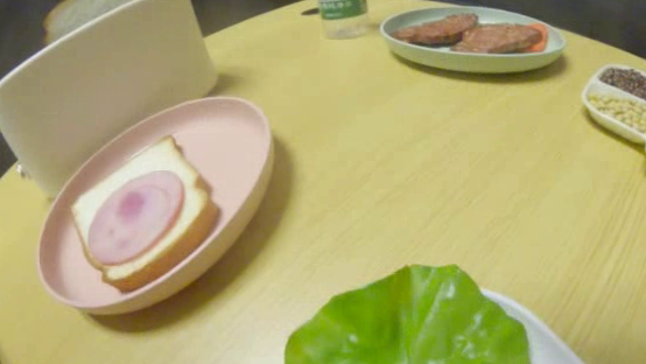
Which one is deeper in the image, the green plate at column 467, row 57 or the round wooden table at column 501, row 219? the green plate
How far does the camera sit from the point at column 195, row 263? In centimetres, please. 20.1 cm
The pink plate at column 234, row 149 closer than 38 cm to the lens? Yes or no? yes
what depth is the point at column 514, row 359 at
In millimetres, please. 126 mm
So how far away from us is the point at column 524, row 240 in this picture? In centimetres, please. 19.8 cm
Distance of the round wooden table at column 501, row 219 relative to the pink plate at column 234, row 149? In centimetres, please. 20.5 cm
